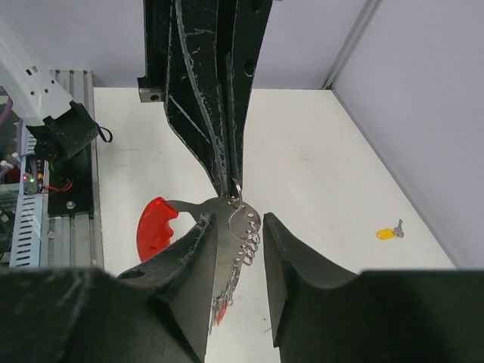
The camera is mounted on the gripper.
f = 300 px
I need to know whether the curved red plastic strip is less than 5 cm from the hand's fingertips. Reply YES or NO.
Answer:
NO
